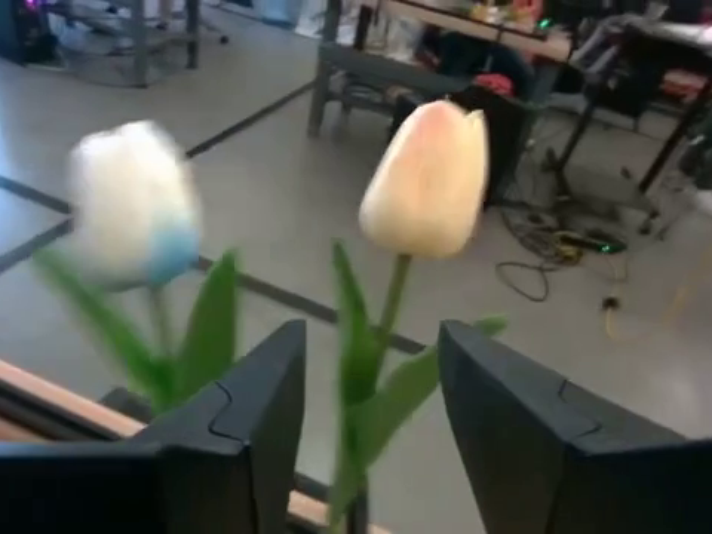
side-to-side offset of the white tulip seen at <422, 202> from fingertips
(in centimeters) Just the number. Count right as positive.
1.4

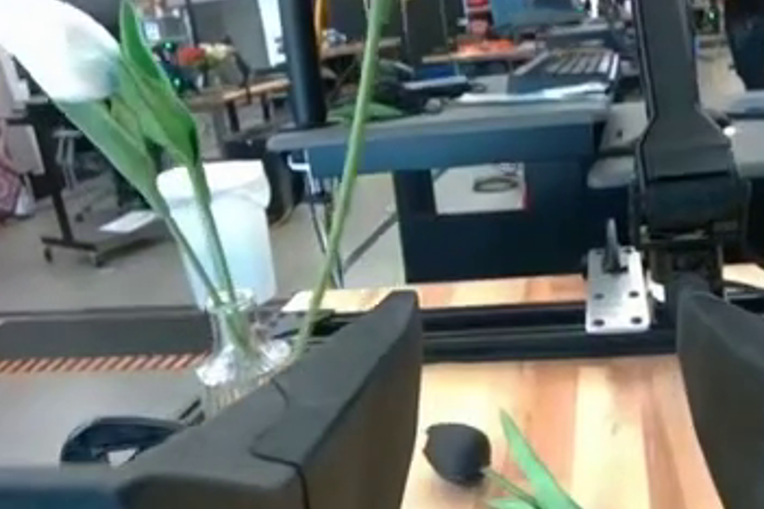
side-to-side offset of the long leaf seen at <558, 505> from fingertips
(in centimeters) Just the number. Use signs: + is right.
2.6

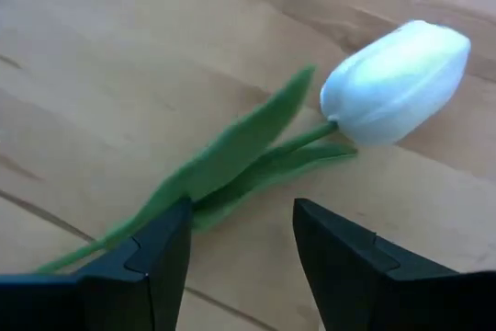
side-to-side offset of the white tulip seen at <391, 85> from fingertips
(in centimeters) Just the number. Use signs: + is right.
4.0

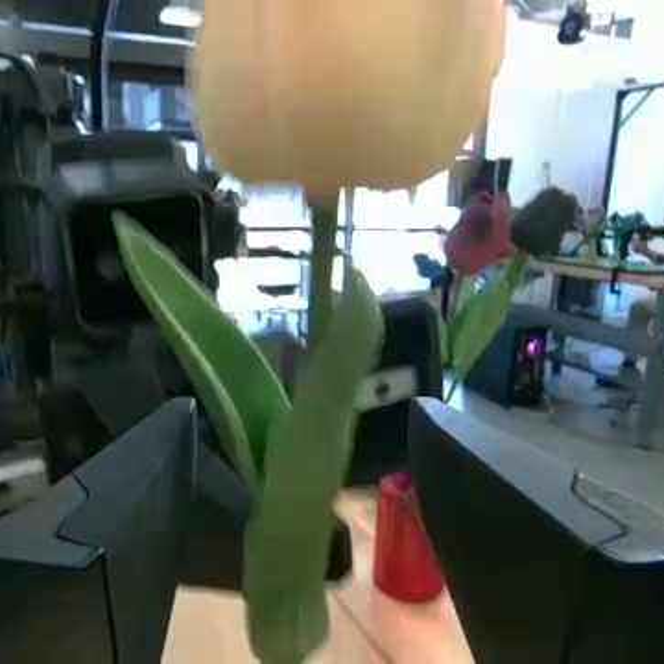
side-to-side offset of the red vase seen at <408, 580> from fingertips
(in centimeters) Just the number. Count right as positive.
10.6

